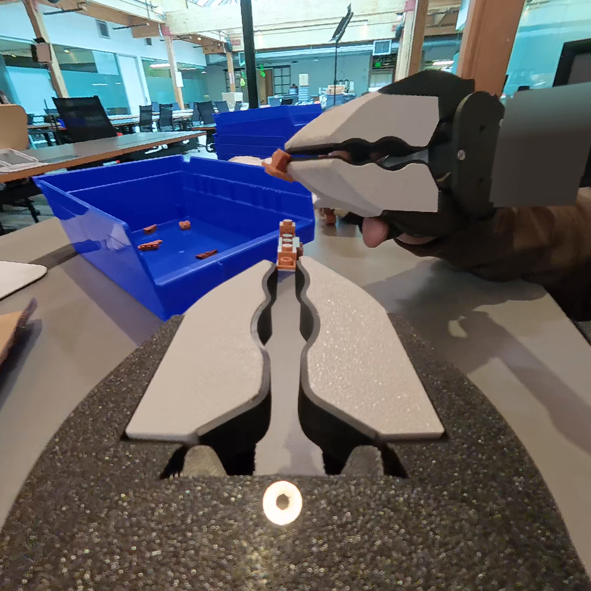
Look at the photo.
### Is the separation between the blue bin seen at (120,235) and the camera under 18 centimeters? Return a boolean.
False

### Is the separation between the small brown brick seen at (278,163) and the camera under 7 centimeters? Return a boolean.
False

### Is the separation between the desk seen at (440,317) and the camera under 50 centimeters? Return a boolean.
True

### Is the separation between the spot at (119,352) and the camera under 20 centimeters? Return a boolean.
False

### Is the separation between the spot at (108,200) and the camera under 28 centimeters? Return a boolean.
False

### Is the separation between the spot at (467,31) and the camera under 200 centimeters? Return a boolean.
True

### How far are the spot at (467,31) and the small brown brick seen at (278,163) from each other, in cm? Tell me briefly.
approx 178.5 centimeters

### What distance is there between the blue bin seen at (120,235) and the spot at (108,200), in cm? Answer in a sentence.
It comes to 26.3 centimeters.

